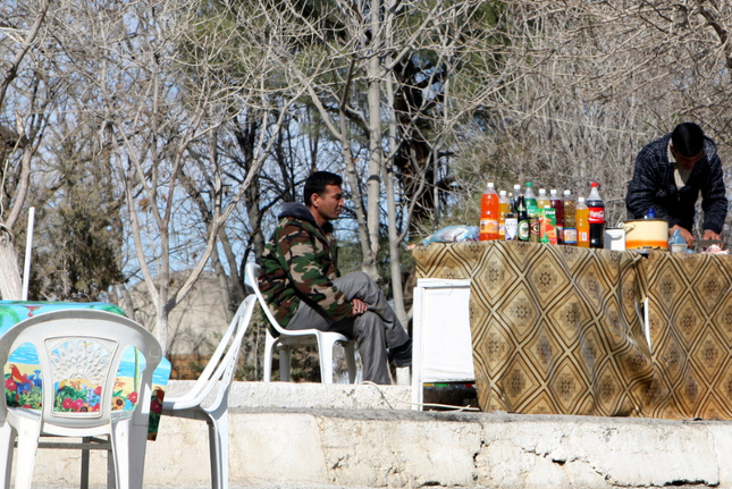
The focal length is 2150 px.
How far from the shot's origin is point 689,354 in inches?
502

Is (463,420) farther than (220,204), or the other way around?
(220,204)

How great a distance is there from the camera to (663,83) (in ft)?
76.2

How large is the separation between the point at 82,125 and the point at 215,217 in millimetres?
3083

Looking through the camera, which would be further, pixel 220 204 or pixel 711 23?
pixel 220 204

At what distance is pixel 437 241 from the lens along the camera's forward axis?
12901mm

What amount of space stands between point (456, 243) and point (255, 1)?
63.2 ft

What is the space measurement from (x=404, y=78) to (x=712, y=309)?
68.8 feet

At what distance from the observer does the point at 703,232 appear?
14375 mm

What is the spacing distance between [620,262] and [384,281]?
20.8 meters

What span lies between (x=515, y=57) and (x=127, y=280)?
9.49 m

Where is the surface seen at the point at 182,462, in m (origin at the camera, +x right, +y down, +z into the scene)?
(-1.02, 1.21, 11.93)

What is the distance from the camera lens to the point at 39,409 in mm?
8040

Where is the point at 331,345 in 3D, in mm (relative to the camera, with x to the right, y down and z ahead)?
(-225, 667, 14207)

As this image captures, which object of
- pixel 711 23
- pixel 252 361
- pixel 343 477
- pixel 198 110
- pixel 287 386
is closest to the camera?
pixel 343 477

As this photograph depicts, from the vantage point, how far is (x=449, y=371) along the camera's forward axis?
1237 centimetres

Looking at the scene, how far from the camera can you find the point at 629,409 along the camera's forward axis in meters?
12.3

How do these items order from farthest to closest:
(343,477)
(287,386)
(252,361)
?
(252,361)
(287,386)
(343,477)

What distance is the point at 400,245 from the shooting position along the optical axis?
110ft

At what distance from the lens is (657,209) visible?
48.2ft

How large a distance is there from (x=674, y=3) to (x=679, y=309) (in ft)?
13.6

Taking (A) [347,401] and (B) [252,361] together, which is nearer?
(A) [347,401]

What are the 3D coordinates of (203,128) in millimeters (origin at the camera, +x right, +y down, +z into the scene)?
(-2280, -1626, 30162)
